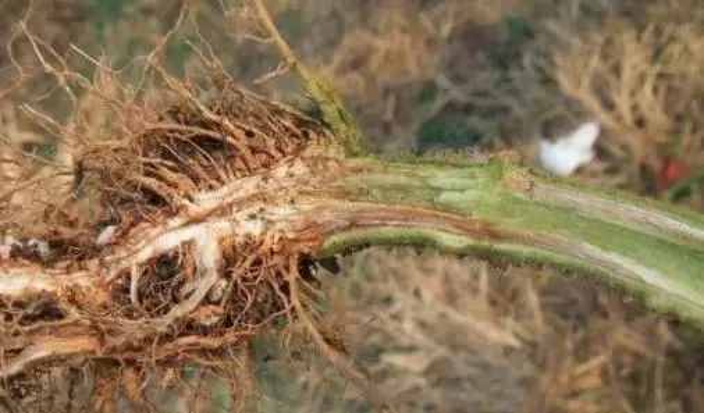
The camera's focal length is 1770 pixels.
Measured end to end, the white object in background at (x=569, y=150) is approximately 0.9 inches.
Seen from the camera, the white object in background at (x=569, y=150) lies at a depth of 23.5 inches.
